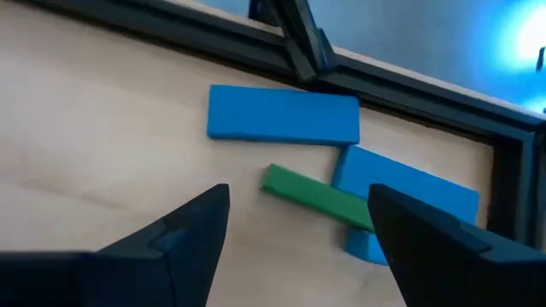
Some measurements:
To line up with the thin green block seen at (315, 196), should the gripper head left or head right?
right
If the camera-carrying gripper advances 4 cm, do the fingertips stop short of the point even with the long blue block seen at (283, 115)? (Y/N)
Y
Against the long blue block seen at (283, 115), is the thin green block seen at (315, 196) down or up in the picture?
down
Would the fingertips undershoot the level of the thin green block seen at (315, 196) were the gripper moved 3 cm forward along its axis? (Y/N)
Y
